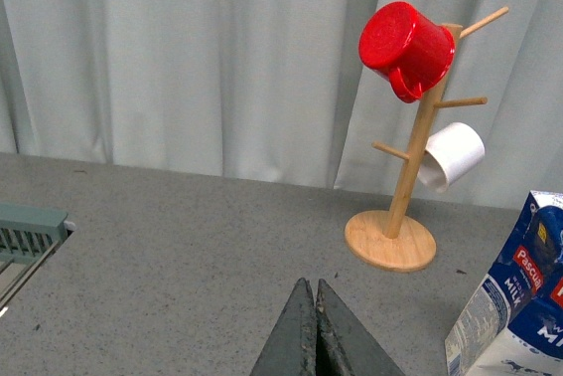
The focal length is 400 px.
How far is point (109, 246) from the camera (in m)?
0.529
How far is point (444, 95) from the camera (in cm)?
56.0
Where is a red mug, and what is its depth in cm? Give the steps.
Location: (410, 50)
Opposite edges: (373, 15), (439, 80)
Span in the image = √((439 - 373)² + (80 - 15)²) = 93 px
Physical span ≈ 9.2 cm
Distance = focal length × physical span / span in the image = 400 × 9.2 / 93 = 39.6 cm
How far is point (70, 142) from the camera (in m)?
0.699
